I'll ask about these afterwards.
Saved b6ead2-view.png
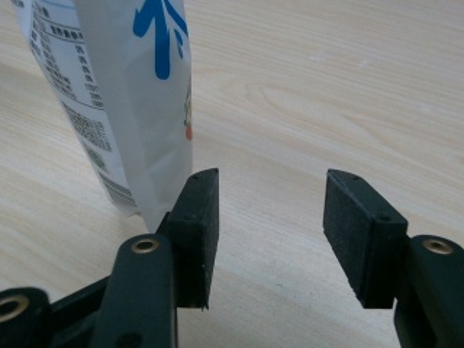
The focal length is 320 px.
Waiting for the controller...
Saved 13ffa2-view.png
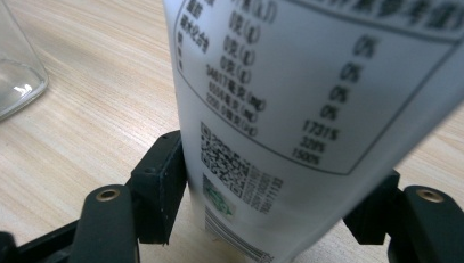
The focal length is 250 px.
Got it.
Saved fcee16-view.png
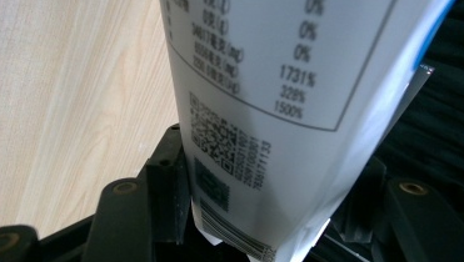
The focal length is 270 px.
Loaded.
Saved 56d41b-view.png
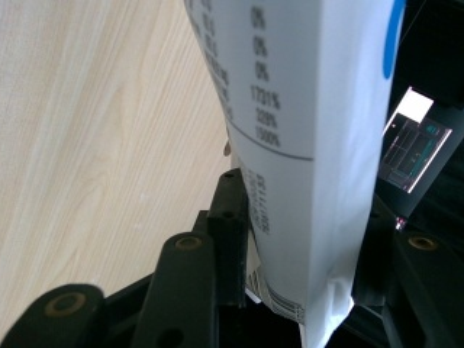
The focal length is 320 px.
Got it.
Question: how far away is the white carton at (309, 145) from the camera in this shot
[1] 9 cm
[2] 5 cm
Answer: [2] 5 cm

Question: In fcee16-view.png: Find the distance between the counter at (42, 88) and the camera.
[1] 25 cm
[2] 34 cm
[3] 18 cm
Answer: [3] 18 cm

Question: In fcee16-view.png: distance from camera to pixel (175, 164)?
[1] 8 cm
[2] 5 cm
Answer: [1] 8 cm

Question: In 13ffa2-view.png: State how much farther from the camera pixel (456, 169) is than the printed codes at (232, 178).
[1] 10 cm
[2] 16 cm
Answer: [1] 10 cm

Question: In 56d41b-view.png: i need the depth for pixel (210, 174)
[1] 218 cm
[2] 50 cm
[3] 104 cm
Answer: [2] 50 cm

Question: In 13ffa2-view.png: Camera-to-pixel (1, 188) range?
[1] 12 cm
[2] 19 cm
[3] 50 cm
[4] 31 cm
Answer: [1] 12 cm

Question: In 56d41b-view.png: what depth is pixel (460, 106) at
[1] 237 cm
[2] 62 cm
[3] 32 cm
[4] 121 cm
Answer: [4] 121 cm

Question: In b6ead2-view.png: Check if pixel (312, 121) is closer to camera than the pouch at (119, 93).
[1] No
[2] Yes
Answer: [1] No

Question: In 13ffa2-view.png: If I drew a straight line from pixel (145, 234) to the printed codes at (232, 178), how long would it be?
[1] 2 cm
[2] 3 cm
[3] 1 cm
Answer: [2] 3 cm

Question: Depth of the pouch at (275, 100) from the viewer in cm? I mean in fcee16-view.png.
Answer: 5 cm.

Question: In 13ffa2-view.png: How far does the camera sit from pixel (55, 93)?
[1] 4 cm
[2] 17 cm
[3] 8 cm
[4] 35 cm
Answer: [2] 17 cm

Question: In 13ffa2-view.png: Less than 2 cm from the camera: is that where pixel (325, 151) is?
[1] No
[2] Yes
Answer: [1] No

